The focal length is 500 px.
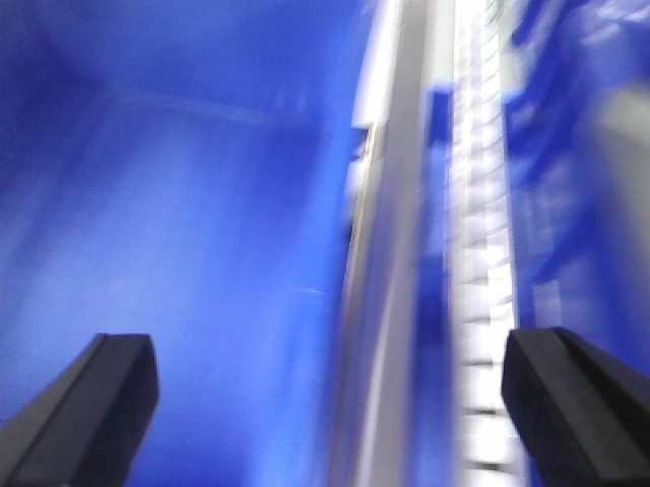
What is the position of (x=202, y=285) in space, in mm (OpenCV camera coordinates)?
(-92, 45, 379)

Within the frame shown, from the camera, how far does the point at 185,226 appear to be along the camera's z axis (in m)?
0.411

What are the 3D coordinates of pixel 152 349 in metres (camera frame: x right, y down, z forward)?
(-0.039, 0.028, 0.113)

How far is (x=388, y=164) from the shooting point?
16.97 inches

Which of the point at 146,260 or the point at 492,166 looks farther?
the point at 492,166

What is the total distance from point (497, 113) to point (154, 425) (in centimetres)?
43.6

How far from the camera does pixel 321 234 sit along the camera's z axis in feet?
0.756

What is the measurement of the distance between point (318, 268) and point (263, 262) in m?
0.184

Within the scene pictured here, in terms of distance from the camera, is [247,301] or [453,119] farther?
[453,119]

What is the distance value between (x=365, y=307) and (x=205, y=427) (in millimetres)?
131

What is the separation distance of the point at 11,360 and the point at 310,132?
0.973 ft

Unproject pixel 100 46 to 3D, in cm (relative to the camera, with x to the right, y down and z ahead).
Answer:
(-19.7, -15.9, 44.5)

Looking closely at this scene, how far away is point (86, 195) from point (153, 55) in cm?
13.6

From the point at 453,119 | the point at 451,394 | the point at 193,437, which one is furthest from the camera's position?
the point at 453,119

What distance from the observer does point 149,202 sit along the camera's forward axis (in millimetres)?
424

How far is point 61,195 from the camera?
1.390 ft

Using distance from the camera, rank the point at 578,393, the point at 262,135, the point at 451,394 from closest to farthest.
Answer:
1. the point at 578,393
2. the point at 451,394
3. the point at 262,135

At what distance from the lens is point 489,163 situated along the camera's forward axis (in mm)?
493

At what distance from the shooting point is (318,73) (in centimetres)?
43.3

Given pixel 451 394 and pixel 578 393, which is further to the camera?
pixel 451 394

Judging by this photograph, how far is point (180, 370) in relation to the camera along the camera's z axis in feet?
1.109

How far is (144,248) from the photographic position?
39.8cm

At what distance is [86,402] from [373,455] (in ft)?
0.831
